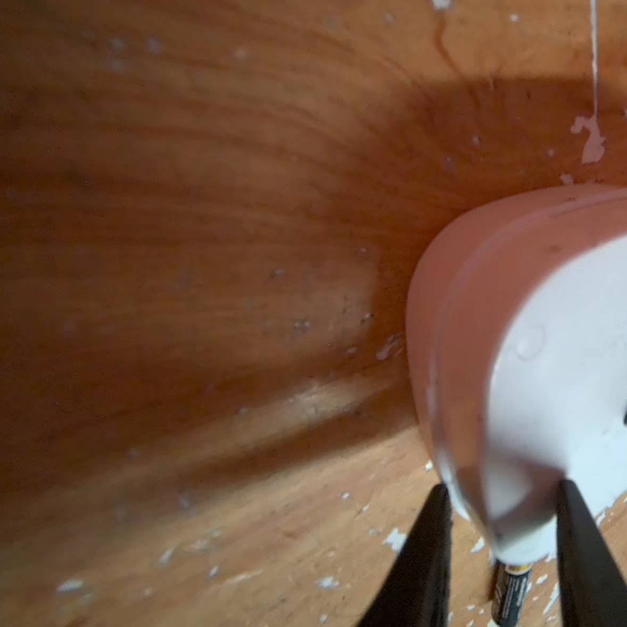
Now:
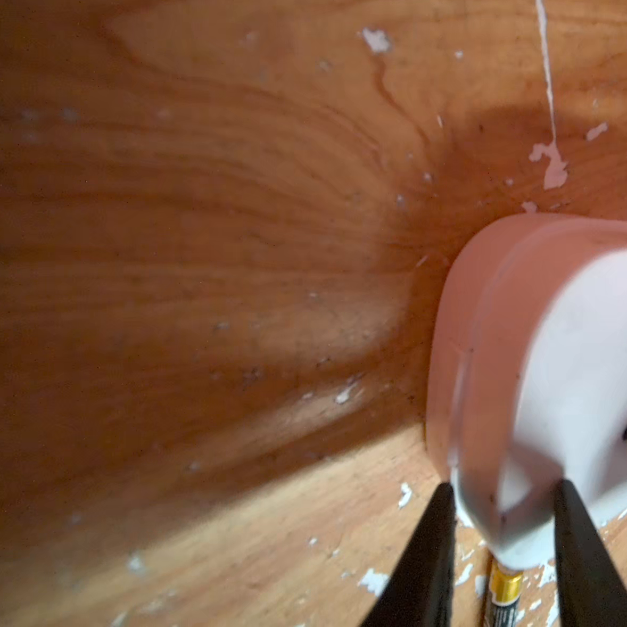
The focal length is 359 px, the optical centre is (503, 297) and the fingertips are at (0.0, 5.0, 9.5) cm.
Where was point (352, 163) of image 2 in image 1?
[408, 119]
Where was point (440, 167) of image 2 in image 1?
[488, 132]
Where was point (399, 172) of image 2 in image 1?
[450, 133]
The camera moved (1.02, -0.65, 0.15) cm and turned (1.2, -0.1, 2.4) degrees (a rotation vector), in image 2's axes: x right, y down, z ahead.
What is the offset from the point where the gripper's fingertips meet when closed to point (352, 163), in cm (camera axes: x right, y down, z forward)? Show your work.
In image 1: (408, 119)
Lens distortion: small
Without the rotation = (408, 119) rotated by (-1.2, 0.1, -2.4) degrees = (402, 132)
Parallax in x = 402 - 352 = 50 px
Pixels from centre = 402 - 503 = -101 px
Depth = (focal length × move right - pixels from centre × move ahead) / parallax = (359 × 1.02 - (-101) × 0.15) / 50 = (366.18 - (-15.15)) / 50 = 381.33 / 50 = 7.6 cm
Right of the camera = (x - centre x) × depth / focal length = (352 - 503) × 7.6 / 359 = -3.2 cm
Down from the camera = (y - centre y) × depth / focal length = (163 - 297) × 7.6 / 359 = -2.8 cm
From the fingertips = (right, down, depth) - fingertips = (-3.2, -2.8, 7.6) - (0.0, 5.0, 9.5) = (-3.2, -7.8, -1.9) cm
Between the fingers? no
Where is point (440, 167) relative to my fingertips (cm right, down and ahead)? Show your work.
In image 1: (488, 132)
Lens distortion: small
Without the rotation = (488, 132) rotated by (-1.2, 0.1, -2.4) degrees = (482, 142)
Parallax in x = 482 - 440 = 42 px
Pixels from centre = 482 - 503 = -21 px
Depth = (focal length × move right - pixels from centre × move ahead) / parallax = (359 × 1.02 - (-21) × 0.15) / 42 = (366.18 - (-3.15)) / 42 = 369.33 / 42 = 8.8 cm
Right of the camera ≈ -1.5 cm
Down from the camera ≈ -3.0 cm
From the fingertips = (right, down, depth) - fingertips = (-1.5, -3.0, 8.8) - (0.0, 5.0, 9.5) = (-1.5, -8.0, -0.7) cm
Between the fingers? no
